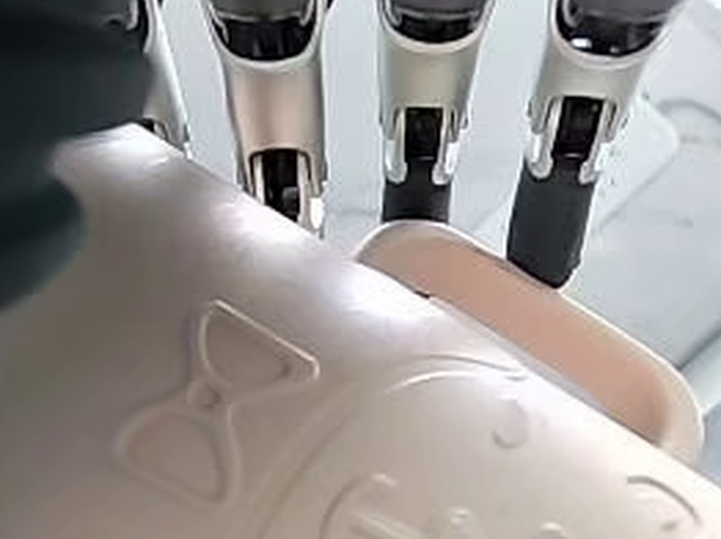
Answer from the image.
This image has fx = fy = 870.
The range from the camera to point column 282, row 254 is 10.2 cm.
Between point column 537, row 306 and point column 617, row 493, the greater distance from the camera belongs to point column 537, row 306.
Going straight from point column 703, row 306 to point column 273, row 232 covers 72.6 cm.
Comparing point column 116, row 160 with point column 703, row 306, the nearer to the camera is point column 116, row 160.
